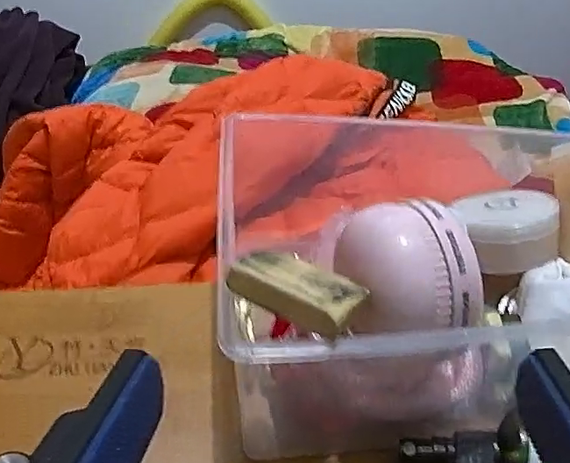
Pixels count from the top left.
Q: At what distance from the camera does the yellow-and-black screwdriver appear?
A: I can't spot any yellow-and-black screwdriver.
Q: Measure the pink round case at column 412, row 271 to the surface at column 463, row 371, straight line.
A: Straight line: 43 mm.
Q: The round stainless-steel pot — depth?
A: I can't find the round stainless-steel pot in this picture.
Q: The white lidded tub is it farther from camera than the surface at column 175, row 195? Yes or no?
A: no
